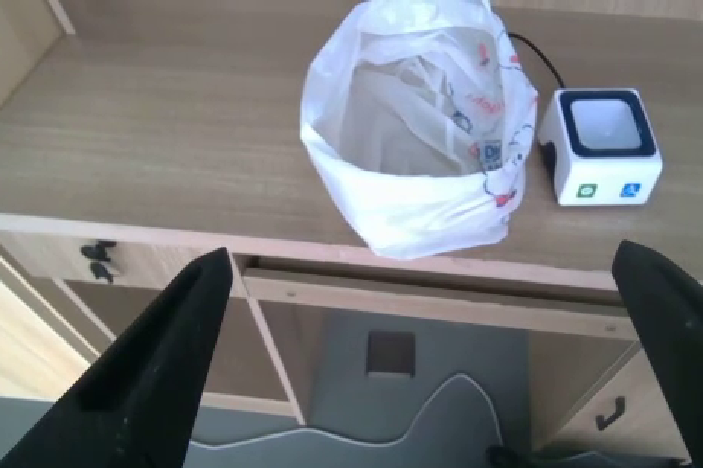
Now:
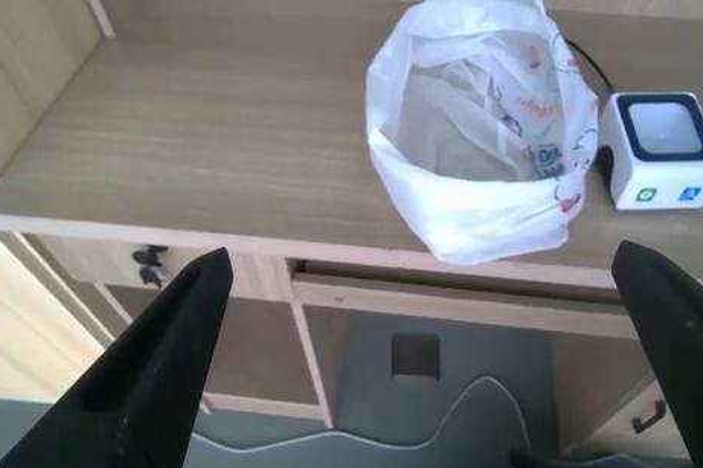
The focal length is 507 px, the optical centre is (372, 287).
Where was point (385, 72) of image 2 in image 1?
[327, 68]
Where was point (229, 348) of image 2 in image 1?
hidden
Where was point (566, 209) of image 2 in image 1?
[501, 204]
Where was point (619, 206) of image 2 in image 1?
[561, 202]
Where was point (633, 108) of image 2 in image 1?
[576, 105]
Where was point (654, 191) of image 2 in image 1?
[595, 187]
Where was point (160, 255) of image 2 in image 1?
[109, 250]
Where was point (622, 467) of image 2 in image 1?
[593, 463]
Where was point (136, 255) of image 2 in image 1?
[84, 250]
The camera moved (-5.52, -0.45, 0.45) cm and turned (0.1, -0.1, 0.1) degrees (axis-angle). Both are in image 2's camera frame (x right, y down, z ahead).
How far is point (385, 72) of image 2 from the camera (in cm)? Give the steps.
In image 1: (327, 68)
Lens distortion: small
Corrected for the turn = (327, 68) rotated by (-0.1, 0.1, -0.1) degrees = (328, 69)
Parallax in x = 328 - 385 = -57 px
Pixels from centre = 328 - 372 = -44 px
Depth = (focal length * move right - pixels from centre * move ahead) / parallax = (507 * (-5.52) - (-44) * 0.45) / (-57) = (-2798.64 - (-19.8)) / (-57) = -2778.84 / (-57) = 48.8 cm
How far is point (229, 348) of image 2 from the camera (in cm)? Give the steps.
In image 1: hidden, so can't triangulate
Depth by eye: about 104.8 cm
